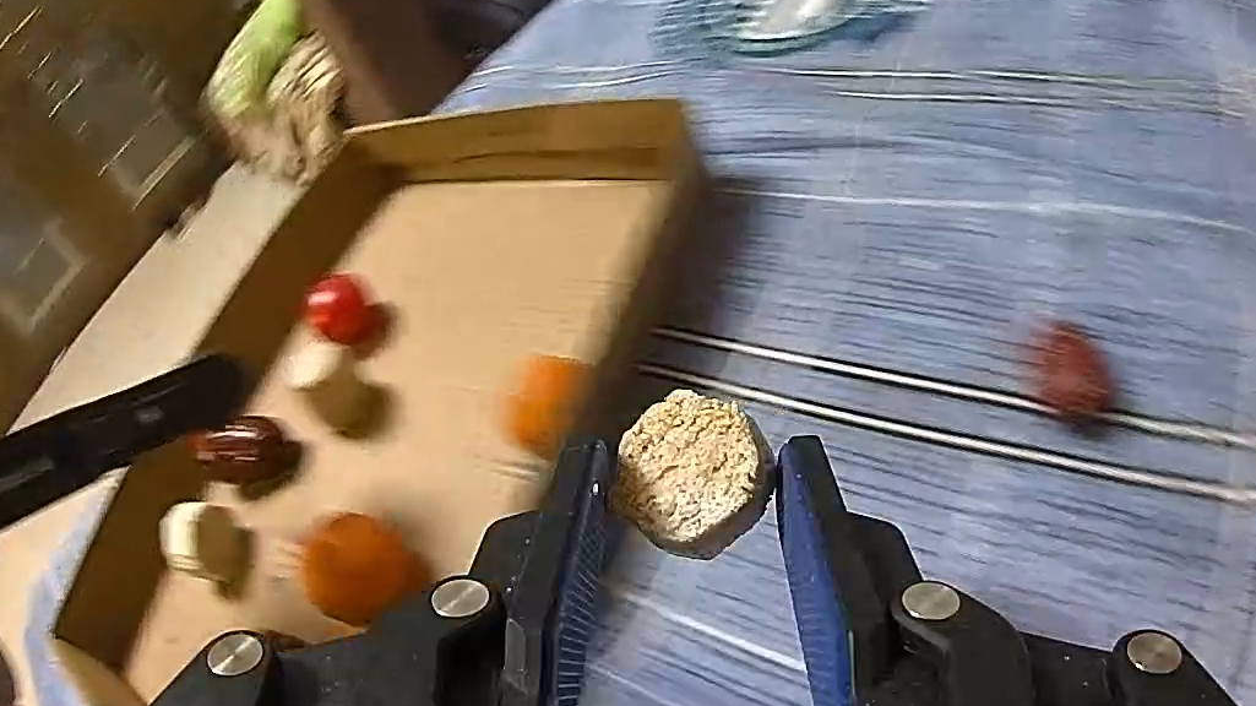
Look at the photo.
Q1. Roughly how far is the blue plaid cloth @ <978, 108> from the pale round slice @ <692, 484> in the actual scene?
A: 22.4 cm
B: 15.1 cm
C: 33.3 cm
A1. A: 22.4 cm

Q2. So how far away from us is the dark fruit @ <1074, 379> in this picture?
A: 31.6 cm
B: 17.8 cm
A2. B: 17.8 cm

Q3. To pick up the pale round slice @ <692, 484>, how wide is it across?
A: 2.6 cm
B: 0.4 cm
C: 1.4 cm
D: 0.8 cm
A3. A: 2.6 cm

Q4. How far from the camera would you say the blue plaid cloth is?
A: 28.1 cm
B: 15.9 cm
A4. A: 28.1 cm

